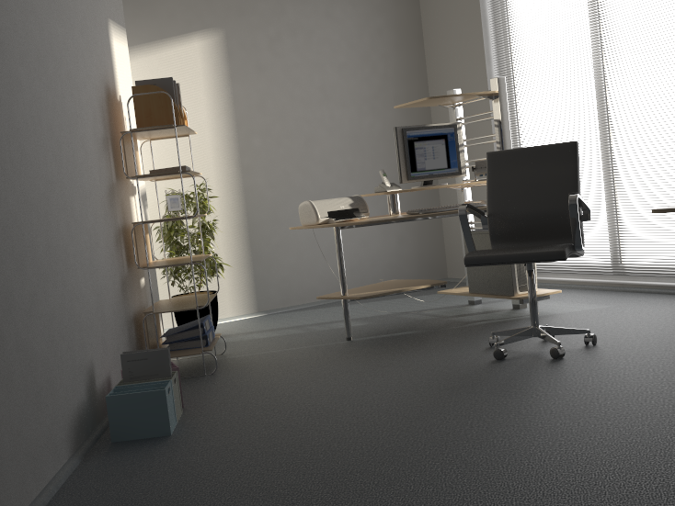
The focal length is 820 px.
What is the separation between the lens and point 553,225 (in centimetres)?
430

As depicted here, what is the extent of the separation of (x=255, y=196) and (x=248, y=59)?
1111 millimetres

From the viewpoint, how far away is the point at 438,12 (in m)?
7.22

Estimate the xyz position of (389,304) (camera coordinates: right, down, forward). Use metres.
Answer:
(0.41, 0.41, 6.47)

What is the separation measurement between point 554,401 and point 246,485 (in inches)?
51.4

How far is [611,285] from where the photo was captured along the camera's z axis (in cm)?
596

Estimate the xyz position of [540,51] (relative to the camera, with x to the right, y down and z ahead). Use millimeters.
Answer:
(1560, -1552, 6340)

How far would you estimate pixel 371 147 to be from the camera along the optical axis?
7176mm

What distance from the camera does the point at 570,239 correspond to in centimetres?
429

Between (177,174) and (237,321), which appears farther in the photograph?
(237,321)

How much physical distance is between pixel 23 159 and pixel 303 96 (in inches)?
163

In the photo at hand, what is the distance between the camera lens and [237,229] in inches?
258

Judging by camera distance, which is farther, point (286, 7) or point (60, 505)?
point (286, 7)

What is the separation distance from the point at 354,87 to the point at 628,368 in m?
4.12

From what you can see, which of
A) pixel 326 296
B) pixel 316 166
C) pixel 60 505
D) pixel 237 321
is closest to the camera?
pixel 60 505

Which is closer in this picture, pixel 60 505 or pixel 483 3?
pixel 60 505

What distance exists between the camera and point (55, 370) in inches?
118

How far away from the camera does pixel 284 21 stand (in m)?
6.74

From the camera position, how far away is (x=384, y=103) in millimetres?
7246

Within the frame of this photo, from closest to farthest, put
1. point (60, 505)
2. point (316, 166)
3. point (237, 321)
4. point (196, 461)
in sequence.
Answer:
point (60, 505) → point (196, 461) → point (237, 321) → point (316, 166)

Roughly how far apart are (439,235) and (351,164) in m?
1.12

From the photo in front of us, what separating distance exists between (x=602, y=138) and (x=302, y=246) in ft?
8.21

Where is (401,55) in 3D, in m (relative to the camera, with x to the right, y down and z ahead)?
(0.57, -1.77, 7.33)
